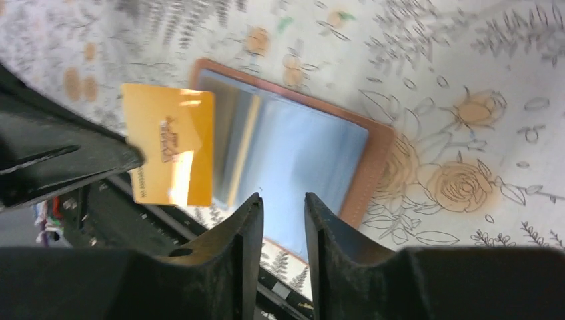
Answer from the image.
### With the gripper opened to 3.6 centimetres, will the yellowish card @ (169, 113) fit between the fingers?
No.

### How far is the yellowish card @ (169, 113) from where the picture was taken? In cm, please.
17.7 centimetres.

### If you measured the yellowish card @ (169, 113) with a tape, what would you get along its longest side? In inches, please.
3.0 inches.

